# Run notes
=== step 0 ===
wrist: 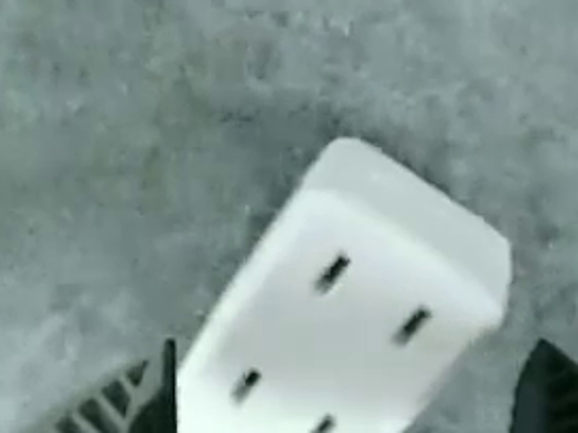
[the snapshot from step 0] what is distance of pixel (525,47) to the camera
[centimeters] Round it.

12

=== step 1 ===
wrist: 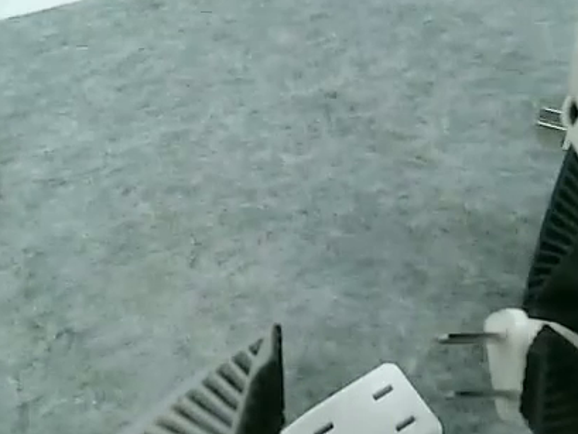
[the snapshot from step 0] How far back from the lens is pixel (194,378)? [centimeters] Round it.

13

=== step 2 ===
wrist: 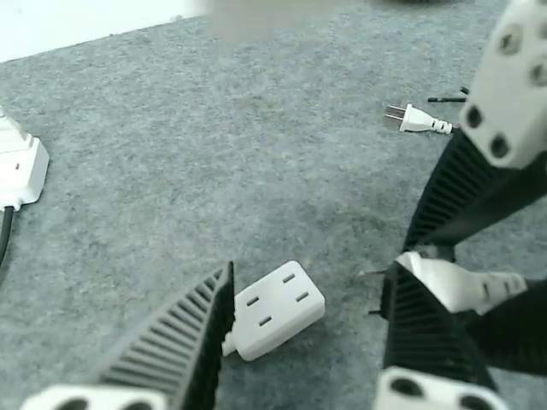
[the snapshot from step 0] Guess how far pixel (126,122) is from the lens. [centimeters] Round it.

13

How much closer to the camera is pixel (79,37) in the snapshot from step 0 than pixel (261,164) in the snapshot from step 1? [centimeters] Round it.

10

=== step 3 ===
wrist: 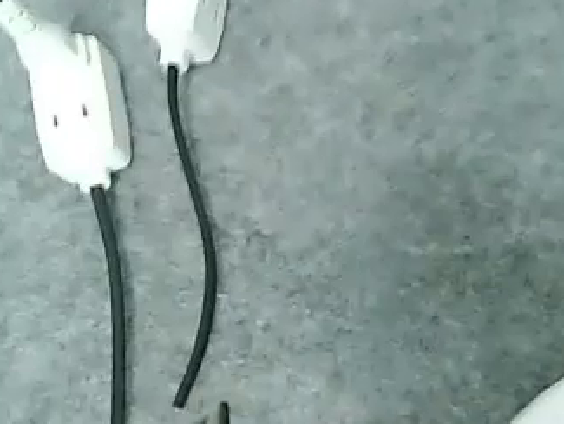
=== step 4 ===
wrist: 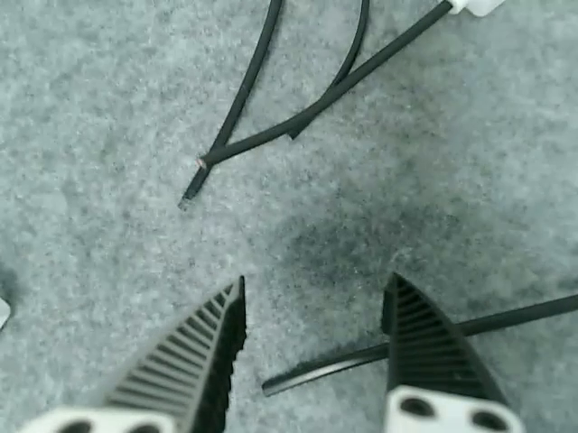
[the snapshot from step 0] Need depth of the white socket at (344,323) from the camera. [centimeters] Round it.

12

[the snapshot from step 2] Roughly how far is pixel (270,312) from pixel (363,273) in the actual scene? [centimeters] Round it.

6

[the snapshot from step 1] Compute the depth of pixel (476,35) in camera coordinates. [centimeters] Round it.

26

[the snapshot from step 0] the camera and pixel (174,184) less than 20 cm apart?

Yes

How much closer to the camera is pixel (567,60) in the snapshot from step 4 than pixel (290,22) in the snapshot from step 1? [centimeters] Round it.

11

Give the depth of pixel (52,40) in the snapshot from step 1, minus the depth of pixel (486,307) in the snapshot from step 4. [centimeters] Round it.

9

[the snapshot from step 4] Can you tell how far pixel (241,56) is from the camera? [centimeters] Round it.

16

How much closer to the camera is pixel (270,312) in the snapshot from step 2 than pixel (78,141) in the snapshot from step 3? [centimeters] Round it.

8

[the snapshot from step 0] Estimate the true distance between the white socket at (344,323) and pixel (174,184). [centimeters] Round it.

3

